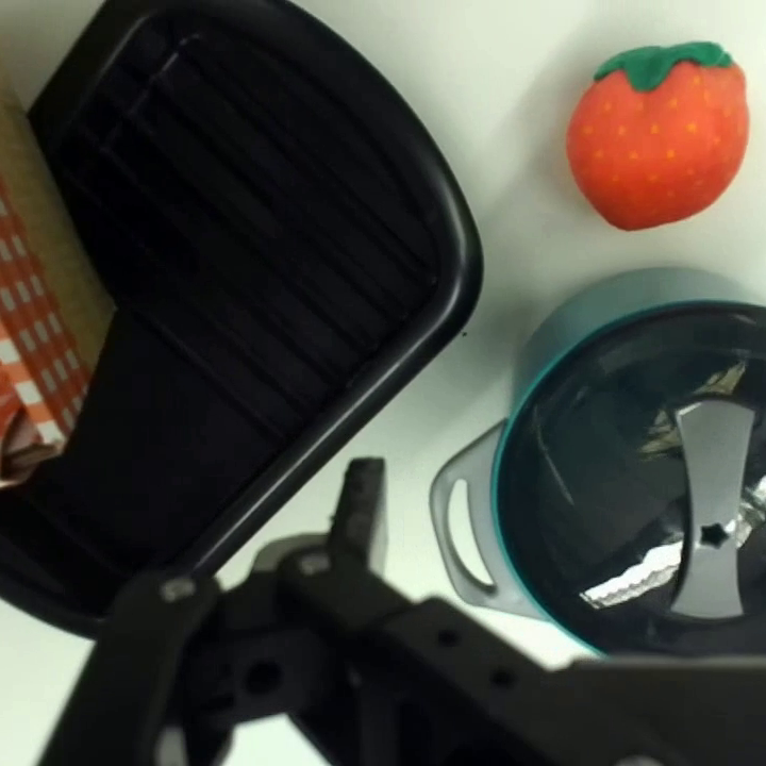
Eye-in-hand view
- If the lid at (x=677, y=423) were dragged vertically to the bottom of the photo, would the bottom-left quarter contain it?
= no
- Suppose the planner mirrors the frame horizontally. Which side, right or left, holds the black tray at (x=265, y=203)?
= right
